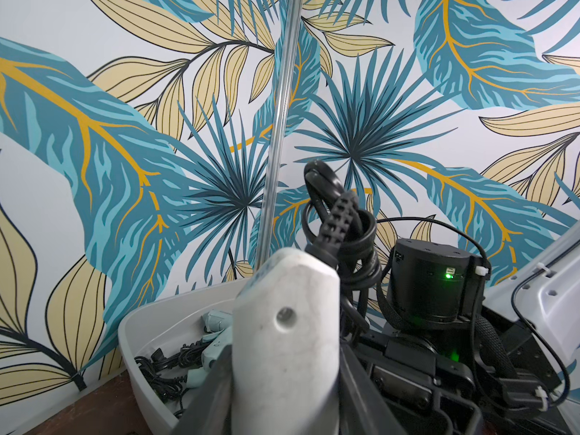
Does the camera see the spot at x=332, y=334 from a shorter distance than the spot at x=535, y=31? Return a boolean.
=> true
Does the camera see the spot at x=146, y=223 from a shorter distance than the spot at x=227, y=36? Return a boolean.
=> true
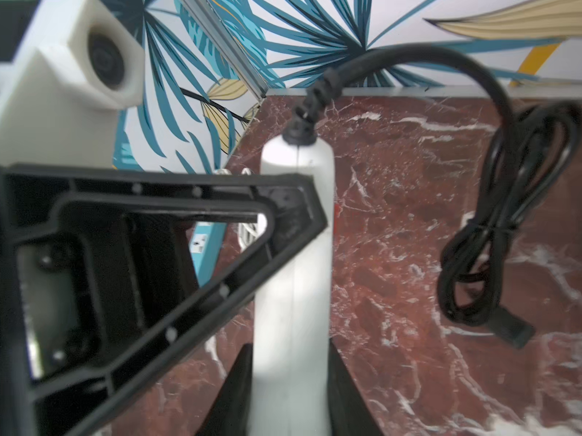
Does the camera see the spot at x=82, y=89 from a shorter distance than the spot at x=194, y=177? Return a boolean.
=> false
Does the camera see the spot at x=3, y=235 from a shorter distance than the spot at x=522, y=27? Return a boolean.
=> true
